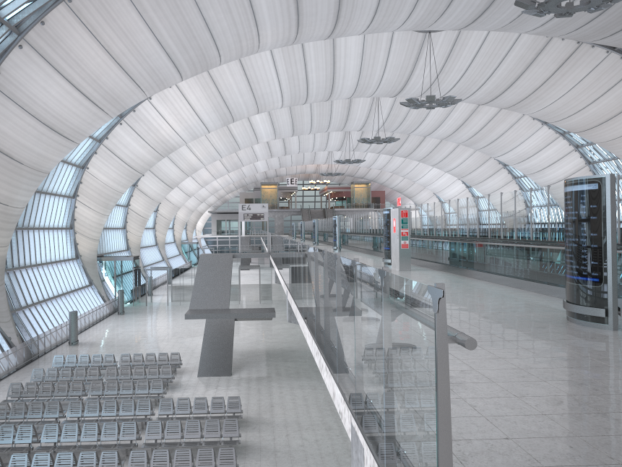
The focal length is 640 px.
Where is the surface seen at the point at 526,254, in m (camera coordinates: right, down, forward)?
(4.28, 0.42, 12.92)

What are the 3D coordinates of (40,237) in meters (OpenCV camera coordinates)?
(-17.02, 0.25, 39.86)

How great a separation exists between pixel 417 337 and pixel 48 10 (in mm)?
25486

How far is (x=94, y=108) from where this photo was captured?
29.5 metres

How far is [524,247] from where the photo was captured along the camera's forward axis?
12975mm

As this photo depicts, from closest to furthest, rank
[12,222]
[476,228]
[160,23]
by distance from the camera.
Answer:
[476,228], [160,23], [12,222]

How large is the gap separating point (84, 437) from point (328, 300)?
53.1 feet

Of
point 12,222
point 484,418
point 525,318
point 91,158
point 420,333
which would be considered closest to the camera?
point 420,333

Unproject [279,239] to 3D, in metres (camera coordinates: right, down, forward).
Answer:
(-0.92, 0.18, 18.45)

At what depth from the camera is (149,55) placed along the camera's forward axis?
92.6ft

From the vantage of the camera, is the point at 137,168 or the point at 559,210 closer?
the point at 559,210

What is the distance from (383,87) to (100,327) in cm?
2720

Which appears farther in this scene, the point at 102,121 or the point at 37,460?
the point at 102,121

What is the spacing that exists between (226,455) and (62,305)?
27.6m

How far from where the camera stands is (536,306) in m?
10.2

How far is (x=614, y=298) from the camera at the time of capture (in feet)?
25.6

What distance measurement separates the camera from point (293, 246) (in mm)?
11213

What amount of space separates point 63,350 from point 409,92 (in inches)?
1277

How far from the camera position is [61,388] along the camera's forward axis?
22.6 metres

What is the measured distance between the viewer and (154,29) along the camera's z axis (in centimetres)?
2697

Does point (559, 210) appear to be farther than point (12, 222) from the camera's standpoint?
No

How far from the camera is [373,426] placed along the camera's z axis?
3.62 metres

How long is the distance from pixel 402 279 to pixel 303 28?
3024cm
